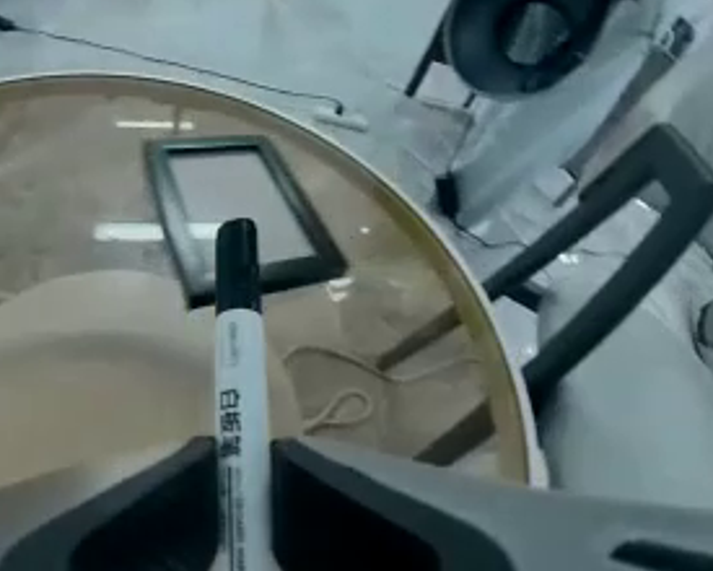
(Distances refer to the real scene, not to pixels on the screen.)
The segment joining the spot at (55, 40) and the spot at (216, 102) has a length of 56 inches.
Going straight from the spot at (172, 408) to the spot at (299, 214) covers 11 inches.
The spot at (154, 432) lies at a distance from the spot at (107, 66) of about 53 inches.
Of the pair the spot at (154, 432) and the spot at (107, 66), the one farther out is the spot at (107, 66).
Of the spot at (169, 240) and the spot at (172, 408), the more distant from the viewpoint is the spot at (172, 408).
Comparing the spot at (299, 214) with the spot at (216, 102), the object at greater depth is the spot at (216, 102).
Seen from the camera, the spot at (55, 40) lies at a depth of 41 inches.
